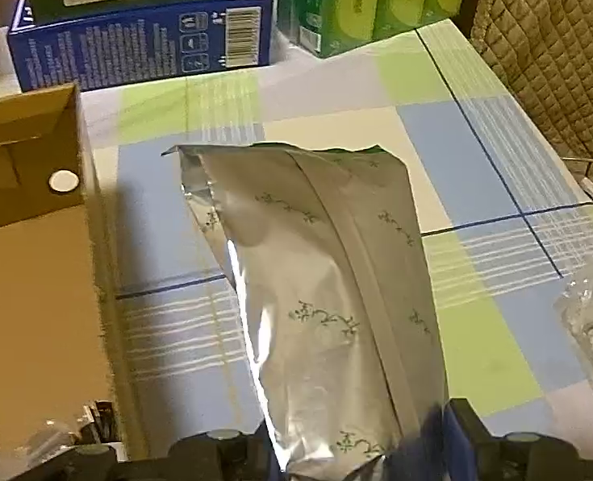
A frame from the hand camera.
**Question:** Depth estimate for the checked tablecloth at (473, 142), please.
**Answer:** 61.5 centimeters, roughly.

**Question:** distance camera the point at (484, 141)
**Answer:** Depth: 61.8 centimeters.

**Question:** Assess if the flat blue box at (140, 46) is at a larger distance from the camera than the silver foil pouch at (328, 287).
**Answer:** yes

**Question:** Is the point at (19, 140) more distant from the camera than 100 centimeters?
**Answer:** no

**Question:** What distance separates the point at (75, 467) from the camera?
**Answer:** Maybe 8.9 centimeters.

